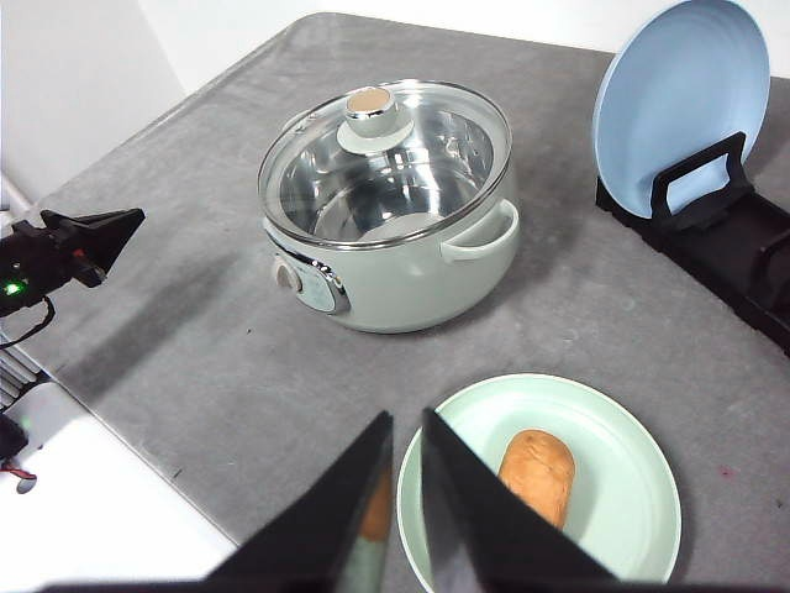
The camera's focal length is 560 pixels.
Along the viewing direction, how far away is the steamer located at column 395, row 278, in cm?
Around 46.6 cm
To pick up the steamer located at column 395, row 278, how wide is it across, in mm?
Around 214 mm
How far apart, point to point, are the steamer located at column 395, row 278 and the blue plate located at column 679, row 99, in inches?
Around 13.0 in
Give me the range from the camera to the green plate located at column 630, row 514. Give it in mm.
Around 404 mm
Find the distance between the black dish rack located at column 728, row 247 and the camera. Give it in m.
Around 0.536 m
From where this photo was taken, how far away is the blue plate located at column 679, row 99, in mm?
Around 538 mm
